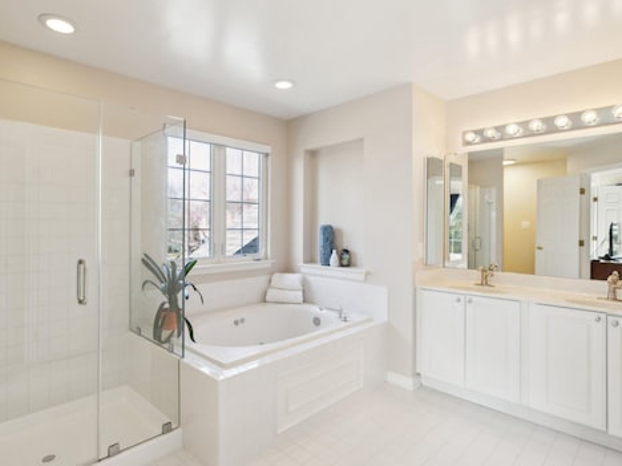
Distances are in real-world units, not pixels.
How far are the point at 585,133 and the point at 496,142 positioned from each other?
572 millimetres

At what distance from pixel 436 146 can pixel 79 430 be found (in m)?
3.46

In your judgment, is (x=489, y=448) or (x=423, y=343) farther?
(x=423, y=343)

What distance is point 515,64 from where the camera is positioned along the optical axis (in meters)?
2.64

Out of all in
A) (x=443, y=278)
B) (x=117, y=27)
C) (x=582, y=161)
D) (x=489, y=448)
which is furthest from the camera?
(x=443, y=278)

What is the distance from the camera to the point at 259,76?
2.71 meters

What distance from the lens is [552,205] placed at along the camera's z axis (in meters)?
2.92

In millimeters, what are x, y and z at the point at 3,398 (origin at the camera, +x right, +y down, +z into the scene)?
(-1942, 1044, 2093)

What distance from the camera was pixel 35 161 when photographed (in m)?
2.17

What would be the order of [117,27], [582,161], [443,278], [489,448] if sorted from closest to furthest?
[117,27]
[489,448]
[582,161]
[443,278]

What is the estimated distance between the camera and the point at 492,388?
2727mm

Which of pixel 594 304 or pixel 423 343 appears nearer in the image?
pixel 594 304

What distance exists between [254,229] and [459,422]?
2.39m

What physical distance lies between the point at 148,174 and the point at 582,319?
9.86ft

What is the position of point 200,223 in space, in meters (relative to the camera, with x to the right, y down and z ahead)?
(-1.07, -0.09, 3.28)

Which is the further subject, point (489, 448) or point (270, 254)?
point (270, 254)

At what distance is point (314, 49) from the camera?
2.32 meters

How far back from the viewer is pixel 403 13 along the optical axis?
1.95m

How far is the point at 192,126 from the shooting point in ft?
10.1

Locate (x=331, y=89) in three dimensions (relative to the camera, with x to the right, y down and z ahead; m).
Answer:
(0.16, -1.25, 3.05)

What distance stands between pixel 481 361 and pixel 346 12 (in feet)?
8.32

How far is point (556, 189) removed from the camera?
2.91 m

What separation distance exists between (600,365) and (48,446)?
3.31m
